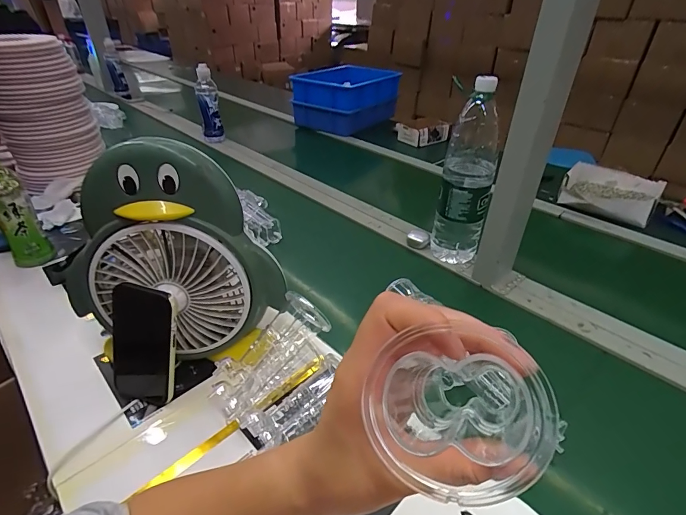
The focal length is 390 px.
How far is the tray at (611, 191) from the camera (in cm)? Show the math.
Edges: (563, 178), (655, 205)
Real size ≈ 23.6 cm
Size in pixels = √((655 − 563)² + (205 − 178)²) = 96 px
Depth = focal length × real size ÷ size in pixels = 390 × 23.6 ÷ 96 = 95.9 cm
